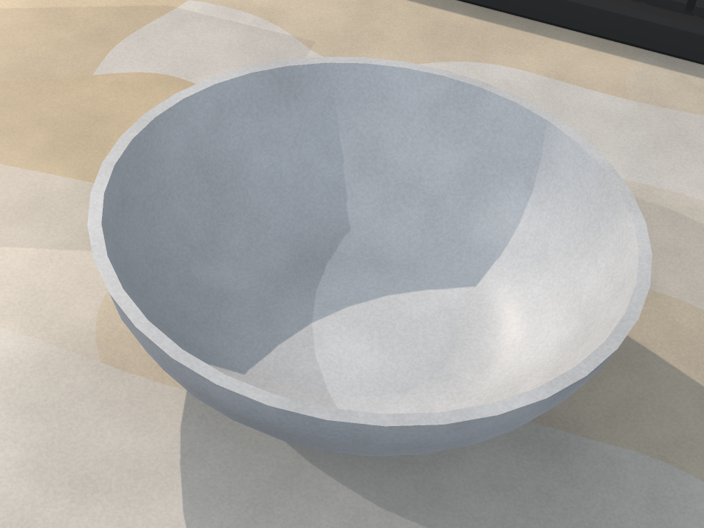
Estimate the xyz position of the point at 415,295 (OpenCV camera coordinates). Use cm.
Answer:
(1.6, 0.8, 28.9)

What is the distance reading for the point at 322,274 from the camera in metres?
0.292

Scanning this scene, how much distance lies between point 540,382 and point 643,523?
0.038 meters

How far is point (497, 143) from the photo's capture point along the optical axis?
0.982 feet

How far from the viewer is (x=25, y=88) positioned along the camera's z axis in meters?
0.349

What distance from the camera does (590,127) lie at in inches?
14.17

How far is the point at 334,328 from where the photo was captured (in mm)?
278

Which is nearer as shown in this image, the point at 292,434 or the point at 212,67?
the point at 292,434

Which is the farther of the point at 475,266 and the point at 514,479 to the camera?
the point at 475,266

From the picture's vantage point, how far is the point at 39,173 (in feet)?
1.047

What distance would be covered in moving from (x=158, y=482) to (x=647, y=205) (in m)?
0.170

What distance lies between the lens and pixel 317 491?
247 mm

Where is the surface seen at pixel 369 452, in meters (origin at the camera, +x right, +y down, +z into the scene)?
(0.003, 0.038, 0.223)

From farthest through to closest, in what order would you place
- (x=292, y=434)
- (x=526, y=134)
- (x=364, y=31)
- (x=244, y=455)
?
(x=364, y=31), (x=526, y=134), (x=244, y=455), (x=292, y=434)

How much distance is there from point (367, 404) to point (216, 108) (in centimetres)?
8.8

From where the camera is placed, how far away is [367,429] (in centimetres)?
21.1

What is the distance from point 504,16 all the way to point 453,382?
18.6cm

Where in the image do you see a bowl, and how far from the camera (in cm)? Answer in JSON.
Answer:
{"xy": [368, 253], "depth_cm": 30.0}
